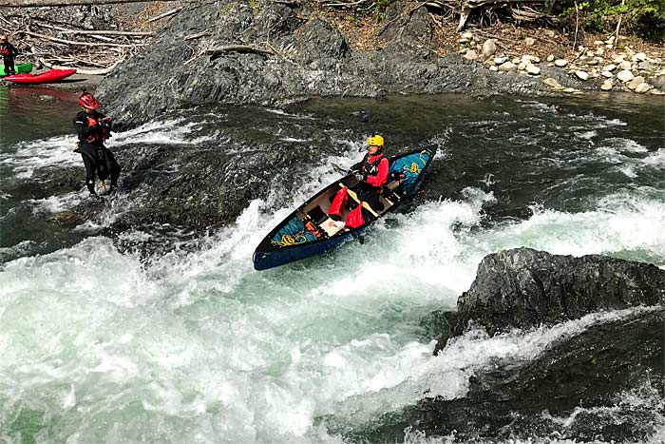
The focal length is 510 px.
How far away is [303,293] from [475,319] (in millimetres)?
2400

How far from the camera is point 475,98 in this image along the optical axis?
14.9 metres

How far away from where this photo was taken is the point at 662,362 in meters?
5.05

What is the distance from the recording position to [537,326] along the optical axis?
5.76 metres

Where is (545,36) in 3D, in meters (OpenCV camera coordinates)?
(7.27, -6.31, 17.36)

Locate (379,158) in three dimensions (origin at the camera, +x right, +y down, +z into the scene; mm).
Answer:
(815, -1103, 8828)

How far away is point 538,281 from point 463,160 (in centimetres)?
541

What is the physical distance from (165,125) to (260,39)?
5.68 metres

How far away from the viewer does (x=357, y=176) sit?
342 inches

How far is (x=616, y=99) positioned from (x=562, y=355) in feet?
39.7

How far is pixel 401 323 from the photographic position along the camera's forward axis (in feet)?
21.4

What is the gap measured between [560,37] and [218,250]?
14.9 metres

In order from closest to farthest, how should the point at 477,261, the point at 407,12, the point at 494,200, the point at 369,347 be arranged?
the point at 369,347 < the point at 477,261 < the point at 494,200 < the point at 407,12

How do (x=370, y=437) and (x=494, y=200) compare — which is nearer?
(x=370, y=437)

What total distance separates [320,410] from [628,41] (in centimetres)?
1728

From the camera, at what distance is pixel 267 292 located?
7105mm

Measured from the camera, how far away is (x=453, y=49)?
17.0 metres

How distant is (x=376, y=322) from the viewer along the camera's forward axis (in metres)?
6.55

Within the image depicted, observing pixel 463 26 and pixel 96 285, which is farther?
pixel 463 26

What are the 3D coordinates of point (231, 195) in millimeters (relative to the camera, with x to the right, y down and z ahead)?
(-1825, -480, 9188)

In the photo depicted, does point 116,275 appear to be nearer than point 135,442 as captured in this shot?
No

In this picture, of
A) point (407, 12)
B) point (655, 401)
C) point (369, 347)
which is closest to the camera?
point (655, 401)

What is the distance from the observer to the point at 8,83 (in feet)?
58.1
